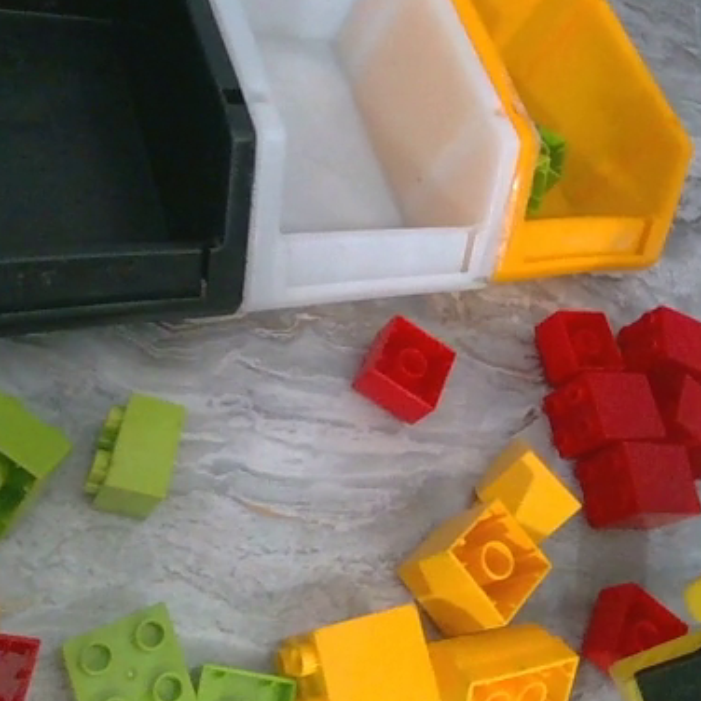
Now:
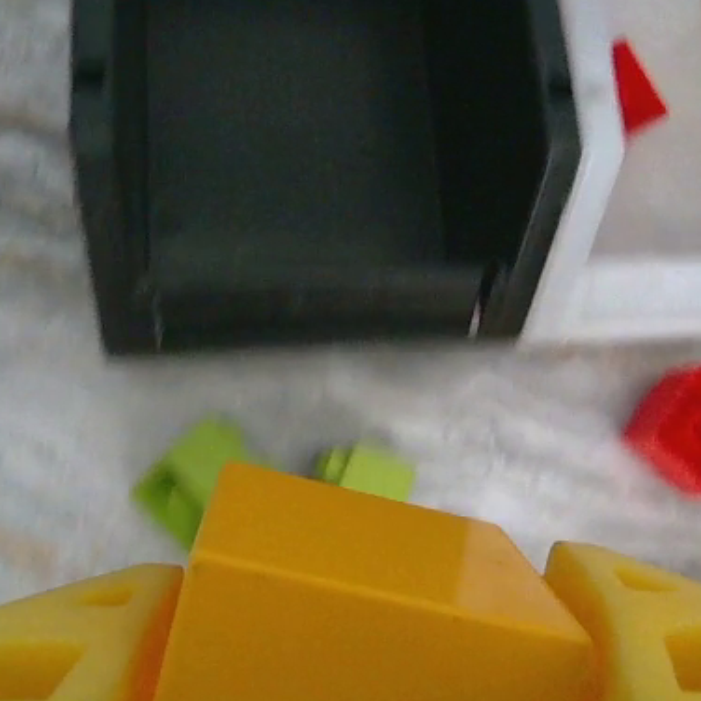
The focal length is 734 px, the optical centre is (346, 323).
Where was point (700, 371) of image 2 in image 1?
[395, 319]
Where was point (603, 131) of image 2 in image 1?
[270, 123]
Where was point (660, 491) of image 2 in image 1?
[393, 426]
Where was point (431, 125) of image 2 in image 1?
[155, 170]
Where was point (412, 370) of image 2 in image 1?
[171, 355]
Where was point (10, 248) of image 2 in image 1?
out of view
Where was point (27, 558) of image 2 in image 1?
out of view
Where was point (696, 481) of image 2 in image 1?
[411, 398]
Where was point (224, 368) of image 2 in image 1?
out of view
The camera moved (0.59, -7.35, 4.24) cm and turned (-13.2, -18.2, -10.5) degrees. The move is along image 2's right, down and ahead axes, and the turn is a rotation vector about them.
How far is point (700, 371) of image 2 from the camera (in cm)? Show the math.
Match in image 1: (395, 319)
Lens distortion: small
With the camera's turn undone = (395, 319) rotated by (13.2, 18.2, 10.5) degrees = (664, 172)
Shift in y = 172 - 371 = -199 px
Pixels from centre = 172 - 323 = -151 px
Depth = (focal length * move down - pixels from centre * move ahead) / shift = (734 * (-7.35) - (-151) * 4.24) / (-199) = (-5394.9 - (-640.24)) / (-199) = -4754.66 / (-199) = 23.9 cm
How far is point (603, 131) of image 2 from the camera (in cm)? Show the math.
Match in image 1: (270, 123)
Lens distortion: small
With the camera's turn undone = (270, 123) rotated by (13.2, 18.2, 10.5) degrees = (570, -73)
Shift in y = -73 - 131 = -204 px
Pixels from centre = -73 - 323 = -396 px
Depth = (focal length * move down - pixels from centre * move ahead) / shift = (734 * (-7.35) - (-396) * 4.24) / (-204) = (-5394.9 - (-1679.04)) / (-204) = -3715.86 / (-204) = 18.2 cm
